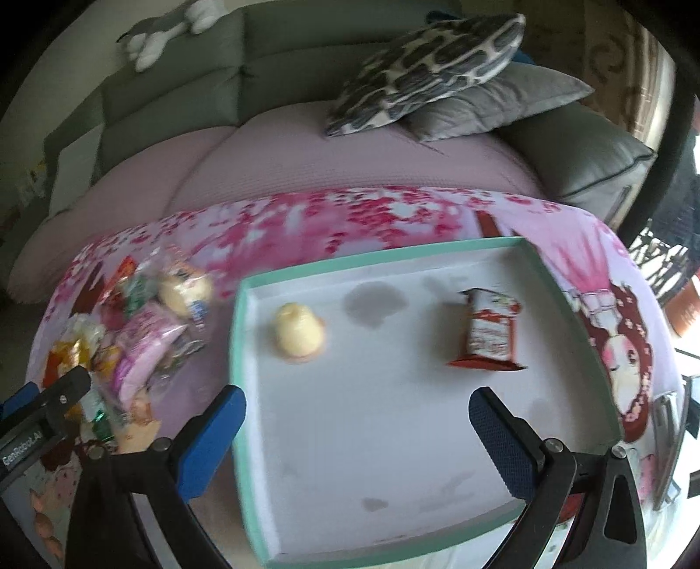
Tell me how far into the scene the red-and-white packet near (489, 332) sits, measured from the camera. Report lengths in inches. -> 7.4 inches
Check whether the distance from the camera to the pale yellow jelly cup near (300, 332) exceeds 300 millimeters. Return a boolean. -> false
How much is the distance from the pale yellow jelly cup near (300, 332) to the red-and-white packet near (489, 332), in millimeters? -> 144 millimeters
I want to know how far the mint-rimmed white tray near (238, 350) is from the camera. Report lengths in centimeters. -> 19.5 centimeters
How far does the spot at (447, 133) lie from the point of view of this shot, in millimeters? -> 390 millimeters
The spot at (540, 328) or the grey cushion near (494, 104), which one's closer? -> the spot at (540, 328)
